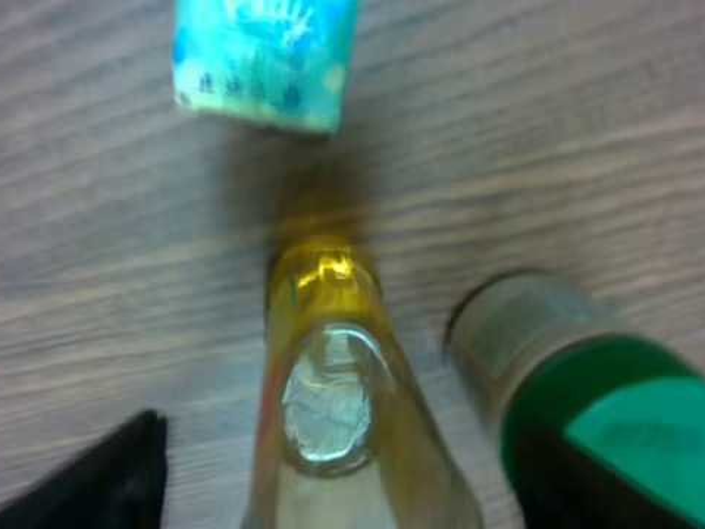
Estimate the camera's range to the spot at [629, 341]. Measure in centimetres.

13.9 centimeters

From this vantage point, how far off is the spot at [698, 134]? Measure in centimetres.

19.2 centimeters

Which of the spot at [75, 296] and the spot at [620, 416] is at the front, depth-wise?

the spot at [620, 416]

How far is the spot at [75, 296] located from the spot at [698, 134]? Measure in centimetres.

25.7 centimeters

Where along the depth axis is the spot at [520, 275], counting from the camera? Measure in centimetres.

20.1 centimeters

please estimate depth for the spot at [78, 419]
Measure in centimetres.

20.1 centimeters

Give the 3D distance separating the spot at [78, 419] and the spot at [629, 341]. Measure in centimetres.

21.2 centimeters

